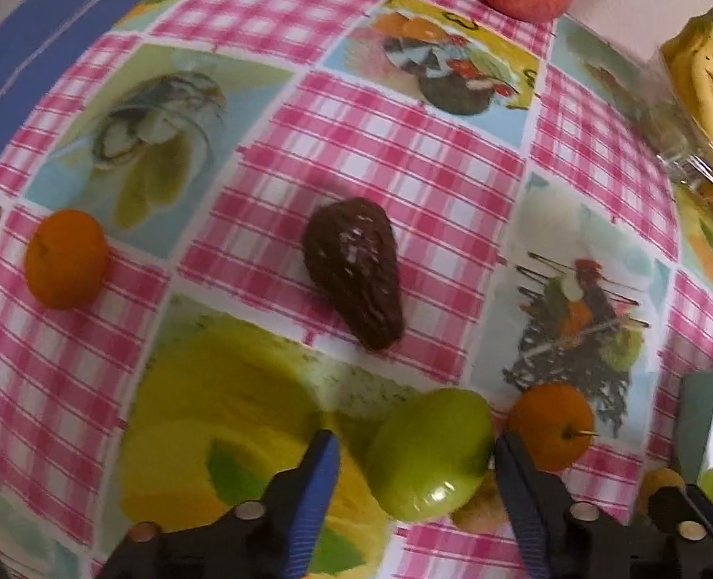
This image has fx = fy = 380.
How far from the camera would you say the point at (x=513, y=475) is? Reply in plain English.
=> The point at (x=513, y=475) sits about 8.7 cm away.
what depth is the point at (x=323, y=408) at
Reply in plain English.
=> Somewhere near 13.4 cm.
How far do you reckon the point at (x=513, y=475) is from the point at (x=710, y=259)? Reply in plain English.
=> Somewhere around 25.5 cm.
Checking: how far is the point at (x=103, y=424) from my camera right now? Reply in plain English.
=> 11.8 cm, roughly.
